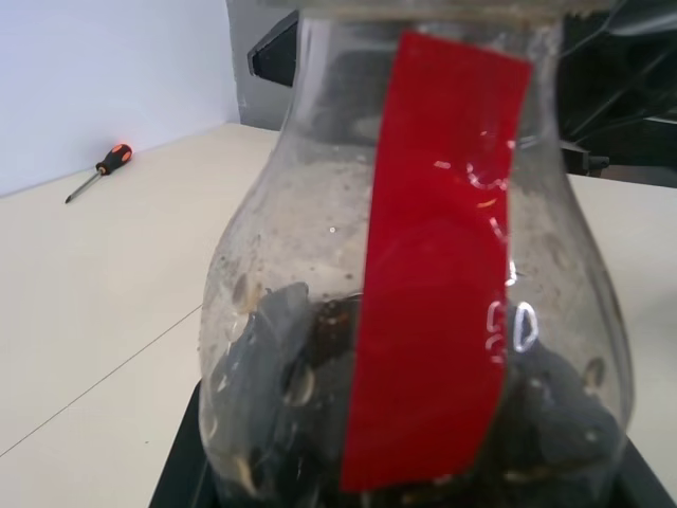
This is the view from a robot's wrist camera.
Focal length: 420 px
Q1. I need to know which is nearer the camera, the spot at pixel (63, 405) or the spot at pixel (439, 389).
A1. The spot at pixel (439, 389)

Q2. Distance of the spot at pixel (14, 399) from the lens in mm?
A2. Around 272 mm

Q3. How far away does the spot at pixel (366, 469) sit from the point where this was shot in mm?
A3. Around 56 mm

